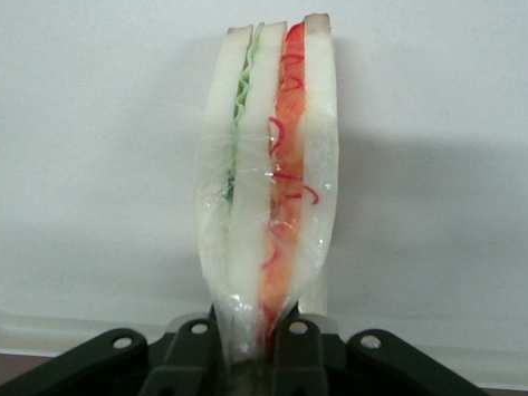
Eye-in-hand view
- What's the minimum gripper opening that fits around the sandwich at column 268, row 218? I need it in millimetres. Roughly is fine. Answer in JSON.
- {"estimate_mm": 47}
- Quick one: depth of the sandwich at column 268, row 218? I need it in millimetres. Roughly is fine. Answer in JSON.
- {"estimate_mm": 139}
